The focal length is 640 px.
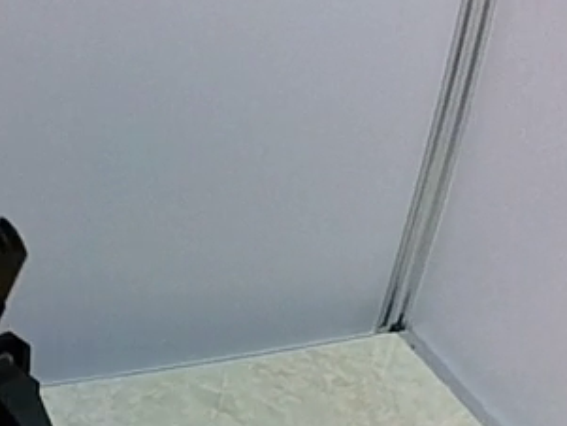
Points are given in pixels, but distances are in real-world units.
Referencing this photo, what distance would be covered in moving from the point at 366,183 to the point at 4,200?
434 mm

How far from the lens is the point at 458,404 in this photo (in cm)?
75.0

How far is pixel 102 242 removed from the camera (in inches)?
26.59

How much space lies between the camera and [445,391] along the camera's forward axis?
2.536 feet

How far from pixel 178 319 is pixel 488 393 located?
0.402 m

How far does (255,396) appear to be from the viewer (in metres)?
0.707

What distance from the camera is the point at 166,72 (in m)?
0.627

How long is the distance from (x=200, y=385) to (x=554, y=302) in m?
0.413

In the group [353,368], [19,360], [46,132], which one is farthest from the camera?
[353,368]

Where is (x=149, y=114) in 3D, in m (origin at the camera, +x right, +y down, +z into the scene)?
(-0.134, -0.102, 0.639)

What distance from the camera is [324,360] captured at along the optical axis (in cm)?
79.1

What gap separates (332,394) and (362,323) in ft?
0.674

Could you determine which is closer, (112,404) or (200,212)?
(112,404)

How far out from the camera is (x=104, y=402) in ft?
2.144

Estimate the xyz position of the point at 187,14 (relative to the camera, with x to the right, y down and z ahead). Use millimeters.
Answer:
(-92, -196, 608)

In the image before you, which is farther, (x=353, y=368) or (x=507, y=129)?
(x=353, y=368)

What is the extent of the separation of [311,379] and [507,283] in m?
0.264

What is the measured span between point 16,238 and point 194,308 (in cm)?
57.7

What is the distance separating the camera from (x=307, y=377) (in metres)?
0.755

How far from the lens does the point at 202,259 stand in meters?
0.747

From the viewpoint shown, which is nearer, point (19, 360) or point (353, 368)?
point (19, 360)

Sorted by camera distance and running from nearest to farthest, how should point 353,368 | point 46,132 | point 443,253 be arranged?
point 46,132 → point 353,368 → point 443,253

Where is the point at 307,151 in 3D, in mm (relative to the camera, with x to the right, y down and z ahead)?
(28, -71, 746)
